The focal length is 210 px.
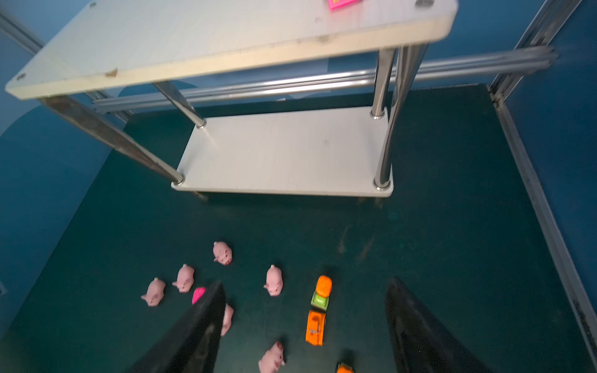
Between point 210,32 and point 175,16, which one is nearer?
point 210,32

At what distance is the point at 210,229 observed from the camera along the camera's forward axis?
1.674 feet

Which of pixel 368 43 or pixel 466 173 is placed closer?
pixel 368 43

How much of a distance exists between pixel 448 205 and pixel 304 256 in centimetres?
29.8

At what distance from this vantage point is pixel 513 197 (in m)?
0.39

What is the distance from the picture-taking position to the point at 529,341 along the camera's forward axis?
30.6 cm

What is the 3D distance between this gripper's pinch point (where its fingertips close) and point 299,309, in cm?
35.3

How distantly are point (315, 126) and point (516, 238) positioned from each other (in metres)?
0.41

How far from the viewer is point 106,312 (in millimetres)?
478

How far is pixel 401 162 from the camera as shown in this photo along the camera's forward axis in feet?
1.54

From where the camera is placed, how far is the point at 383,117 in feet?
1.49

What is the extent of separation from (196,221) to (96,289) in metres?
0.28

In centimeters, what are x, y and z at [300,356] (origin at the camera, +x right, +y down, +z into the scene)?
(0.1, 29.8, 35.9)

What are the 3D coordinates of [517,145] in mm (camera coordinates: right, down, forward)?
(447, -49, 429)

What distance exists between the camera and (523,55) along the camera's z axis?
0.41 meters

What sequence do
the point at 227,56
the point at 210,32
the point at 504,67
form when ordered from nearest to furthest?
the point at 227,56
the point at 210,32
the point at 504,67

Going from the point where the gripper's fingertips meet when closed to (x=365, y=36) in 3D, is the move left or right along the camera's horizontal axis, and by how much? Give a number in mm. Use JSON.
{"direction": "right", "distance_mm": 49}

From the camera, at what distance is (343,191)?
0.41 metres

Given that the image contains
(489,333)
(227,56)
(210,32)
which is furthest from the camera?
(489,333)

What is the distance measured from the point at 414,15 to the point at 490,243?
1.320 ft

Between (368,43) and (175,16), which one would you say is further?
(175,16)

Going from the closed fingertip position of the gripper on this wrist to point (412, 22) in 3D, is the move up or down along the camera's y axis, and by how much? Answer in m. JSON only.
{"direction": "up", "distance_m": 0.146}

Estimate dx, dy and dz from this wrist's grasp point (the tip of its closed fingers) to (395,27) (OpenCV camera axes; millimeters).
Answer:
(68, -145, 53)

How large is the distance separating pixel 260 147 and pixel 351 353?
41.2cm

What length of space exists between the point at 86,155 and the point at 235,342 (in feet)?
2.37

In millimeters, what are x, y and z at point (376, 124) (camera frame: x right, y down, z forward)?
(164, -95, 451)

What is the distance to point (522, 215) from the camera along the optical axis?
0.38 meters
